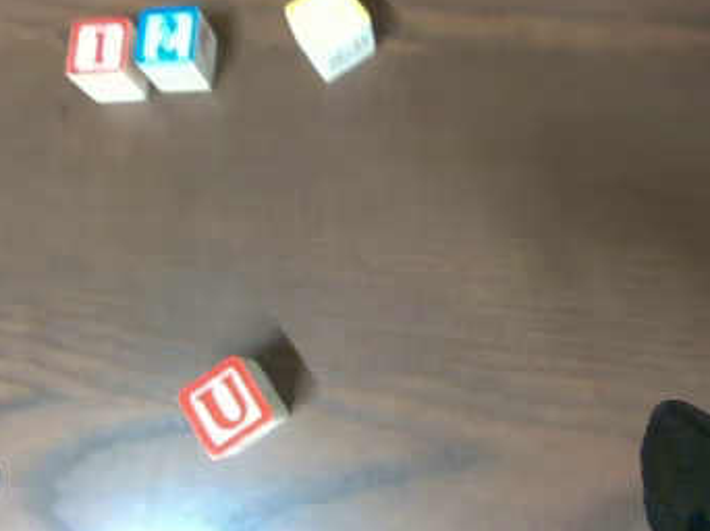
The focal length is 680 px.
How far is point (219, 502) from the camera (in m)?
0.29
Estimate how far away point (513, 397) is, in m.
0.28
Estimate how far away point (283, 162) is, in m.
0.33
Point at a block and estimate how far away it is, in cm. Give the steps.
Position in the image: (235, 411)
Edge pixels: (209, 372), (254, 440)
Size in the image = √((254 − 209)² + (440 − 372)²) = 82 px
Physical size ≈ 3.2 cm
Depth = focal length × physical size ÷ size in the image = 680 × 3.2 ÷ 82 = 26.5 cm
